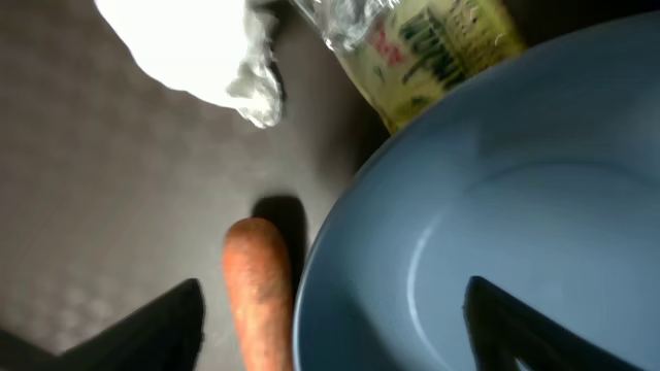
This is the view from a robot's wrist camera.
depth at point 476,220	14.4 centimetres.
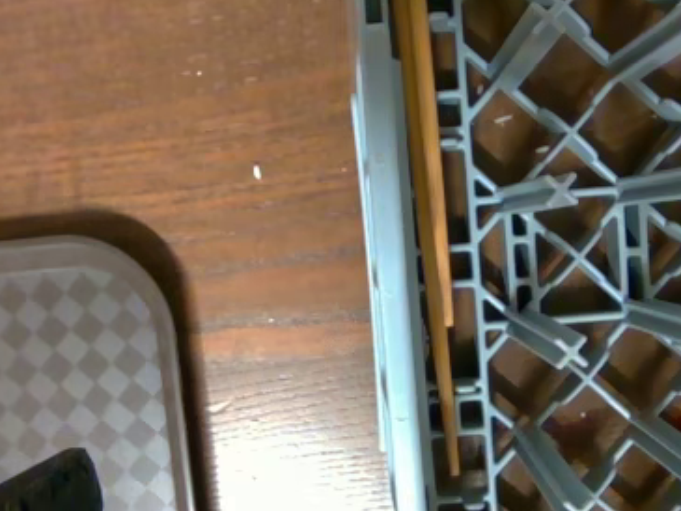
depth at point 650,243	26.1 centimetres.
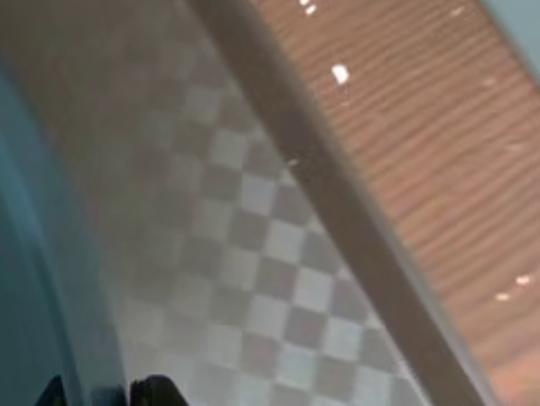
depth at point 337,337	24.5 centimetres.
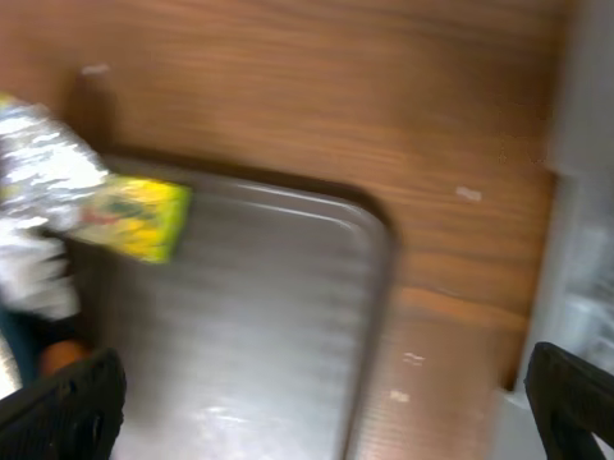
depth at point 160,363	30.7 centimetres.
